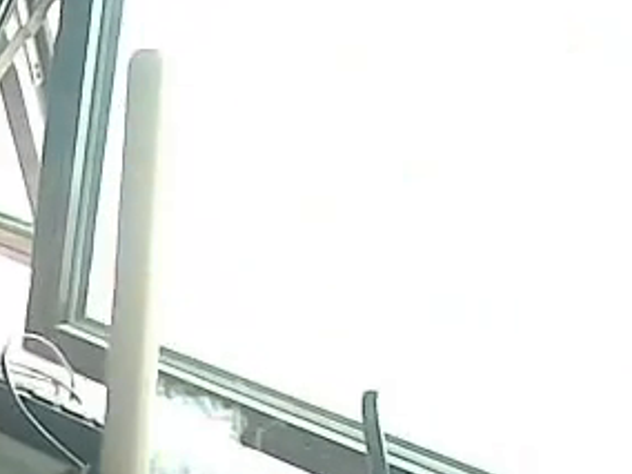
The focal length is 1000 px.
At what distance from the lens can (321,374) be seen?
0.889 m

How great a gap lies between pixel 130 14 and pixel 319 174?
20.5 cm

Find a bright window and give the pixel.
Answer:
[448, 176]

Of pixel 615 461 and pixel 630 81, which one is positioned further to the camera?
pixel 615 461

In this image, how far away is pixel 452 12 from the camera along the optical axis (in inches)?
28.89

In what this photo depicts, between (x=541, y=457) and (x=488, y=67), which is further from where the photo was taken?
(x=541, y=457)

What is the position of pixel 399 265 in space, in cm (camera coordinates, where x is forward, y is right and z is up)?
(82.6, 6.7, -2.4)

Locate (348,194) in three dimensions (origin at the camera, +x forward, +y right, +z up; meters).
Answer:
(0.820, 0.025, 0.034)

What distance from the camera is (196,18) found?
2.648ft

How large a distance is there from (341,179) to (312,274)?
3.63 inches

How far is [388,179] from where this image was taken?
801 millimetres

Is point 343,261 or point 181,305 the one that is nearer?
point 343,261

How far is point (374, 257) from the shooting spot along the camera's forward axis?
0.831 metres

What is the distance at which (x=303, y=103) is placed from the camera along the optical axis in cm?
80.4

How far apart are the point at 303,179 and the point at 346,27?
12.7cm

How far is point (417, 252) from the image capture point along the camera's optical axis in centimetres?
81.6

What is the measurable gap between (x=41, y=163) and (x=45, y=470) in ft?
1.392

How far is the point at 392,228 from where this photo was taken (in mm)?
816
